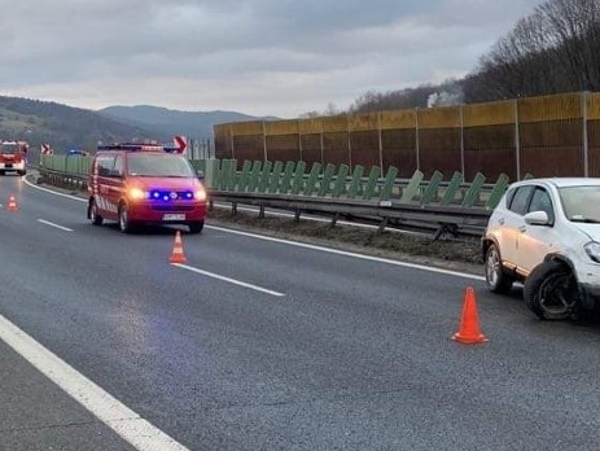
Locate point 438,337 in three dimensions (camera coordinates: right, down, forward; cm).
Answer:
(131, 106, 909)

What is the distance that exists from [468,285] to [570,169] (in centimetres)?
1616

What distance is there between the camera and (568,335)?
913cm

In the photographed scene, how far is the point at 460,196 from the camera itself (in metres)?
27.7

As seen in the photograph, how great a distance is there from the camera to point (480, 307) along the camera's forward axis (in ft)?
35.7

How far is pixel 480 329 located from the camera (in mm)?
9273

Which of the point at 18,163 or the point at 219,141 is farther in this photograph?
the point at 18,163

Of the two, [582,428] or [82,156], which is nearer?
[582,428]

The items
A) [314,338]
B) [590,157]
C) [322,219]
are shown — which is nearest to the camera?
[314,338]

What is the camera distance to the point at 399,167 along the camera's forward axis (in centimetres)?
3614

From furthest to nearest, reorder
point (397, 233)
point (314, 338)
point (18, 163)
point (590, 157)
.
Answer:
point (18, 163) → point (590, 157) → point (397, 233) → point (314, 338)

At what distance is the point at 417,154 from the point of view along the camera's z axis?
115 ft

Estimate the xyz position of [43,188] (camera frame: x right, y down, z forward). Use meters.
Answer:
(-12.68, -1.83, 47.79)

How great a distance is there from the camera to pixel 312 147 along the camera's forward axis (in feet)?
138

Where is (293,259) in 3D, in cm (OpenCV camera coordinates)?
(-11, 59, 1641)

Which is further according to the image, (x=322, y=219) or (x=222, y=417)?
(x=322, y=219)

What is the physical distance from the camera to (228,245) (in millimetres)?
19251

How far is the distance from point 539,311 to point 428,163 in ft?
82.3

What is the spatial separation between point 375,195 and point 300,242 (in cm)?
663

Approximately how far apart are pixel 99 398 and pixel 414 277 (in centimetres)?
759

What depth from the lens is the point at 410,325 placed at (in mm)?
9769

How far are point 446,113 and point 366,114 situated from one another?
5.53 metres

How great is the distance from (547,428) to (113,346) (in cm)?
422
